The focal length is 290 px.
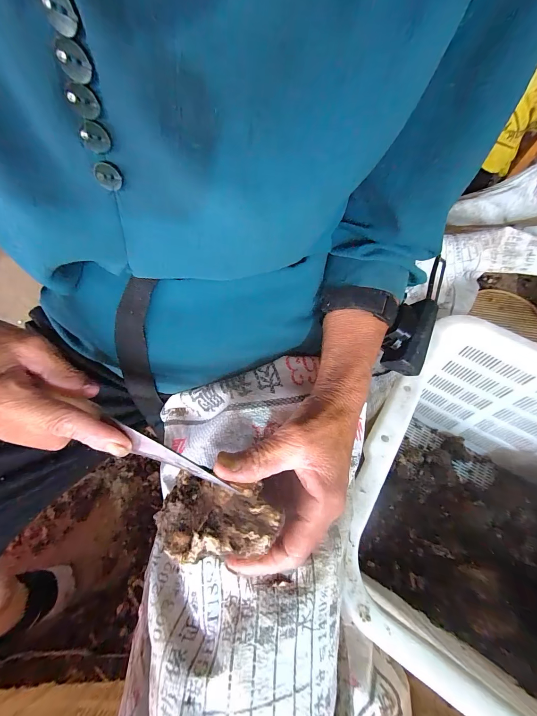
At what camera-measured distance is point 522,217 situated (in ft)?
2.763

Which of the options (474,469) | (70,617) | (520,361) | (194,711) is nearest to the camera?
(194,711)

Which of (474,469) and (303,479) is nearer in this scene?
(303,479)

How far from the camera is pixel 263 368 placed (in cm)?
27.5

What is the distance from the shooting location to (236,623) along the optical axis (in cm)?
18.9

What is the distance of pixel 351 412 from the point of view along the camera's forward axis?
212mm

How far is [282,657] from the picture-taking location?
0.182 m

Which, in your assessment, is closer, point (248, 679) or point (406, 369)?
point (248, 679)

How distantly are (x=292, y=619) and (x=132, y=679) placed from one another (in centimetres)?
17.2

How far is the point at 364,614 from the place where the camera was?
0.926 ft

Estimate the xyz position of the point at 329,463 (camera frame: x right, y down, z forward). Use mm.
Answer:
(41, 71, 192)

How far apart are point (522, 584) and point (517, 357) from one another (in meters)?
0.374

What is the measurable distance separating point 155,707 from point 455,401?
608 millimetres

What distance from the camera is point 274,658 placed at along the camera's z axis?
18.0 cm

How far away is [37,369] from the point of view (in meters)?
0.197

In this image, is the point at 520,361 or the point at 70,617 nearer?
the point at 520,361

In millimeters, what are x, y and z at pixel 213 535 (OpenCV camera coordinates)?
(-33, 108, 174)

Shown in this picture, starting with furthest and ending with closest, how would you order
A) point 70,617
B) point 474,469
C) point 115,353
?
point 474,469, point 70,617, point 115,353

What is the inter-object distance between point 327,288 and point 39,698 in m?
0.682

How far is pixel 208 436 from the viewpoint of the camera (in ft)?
0.836

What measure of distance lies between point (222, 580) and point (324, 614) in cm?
7.6

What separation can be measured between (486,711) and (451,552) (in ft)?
0.921

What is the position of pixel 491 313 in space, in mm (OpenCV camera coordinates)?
(647, -128, 833)
